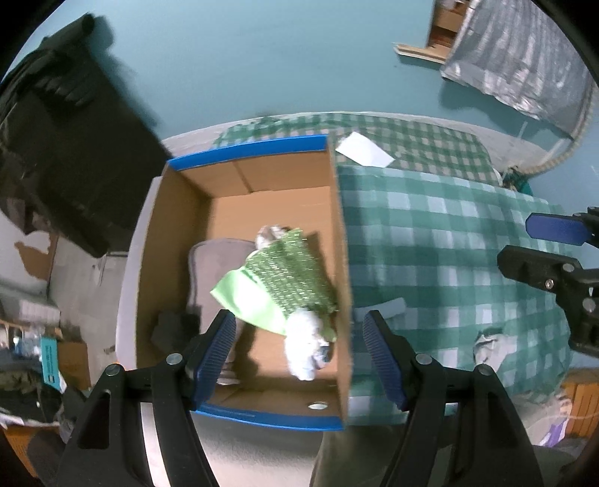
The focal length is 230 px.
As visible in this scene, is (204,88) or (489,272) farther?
(204,88)

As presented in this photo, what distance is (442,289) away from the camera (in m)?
0.276

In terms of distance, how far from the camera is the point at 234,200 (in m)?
0.356

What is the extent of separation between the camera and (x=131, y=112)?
0.617 meters

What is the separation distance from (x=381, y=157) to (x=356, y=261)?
0.582 meters

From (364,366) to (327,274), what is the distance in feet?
0.432

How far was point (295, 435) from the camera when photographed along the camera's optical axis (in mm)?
604

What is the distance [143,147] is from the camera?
0.743 metres

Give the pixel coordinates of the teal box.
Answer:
(49,365)

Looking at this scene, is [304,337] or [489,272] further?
[489,272]

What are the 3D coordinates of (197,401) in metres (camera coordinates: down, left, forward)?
(0.051, 0.035, 0.061)

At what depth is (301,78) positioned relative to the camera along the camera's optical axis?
24.39 inches

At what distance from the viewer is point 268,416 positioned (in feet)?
0.564

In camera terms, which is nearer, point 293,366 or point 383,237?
point 293,366

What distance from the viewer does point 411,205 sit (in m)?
0.319

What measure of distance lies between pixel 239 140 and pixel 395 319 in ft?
2.782

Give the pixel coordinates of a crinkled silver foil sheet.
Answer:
(524, 64)

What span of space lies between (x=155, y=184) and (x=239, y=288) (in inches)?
12.70

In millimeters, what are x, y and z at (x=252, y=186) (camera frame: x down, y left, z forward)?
(-101, 71, 341)
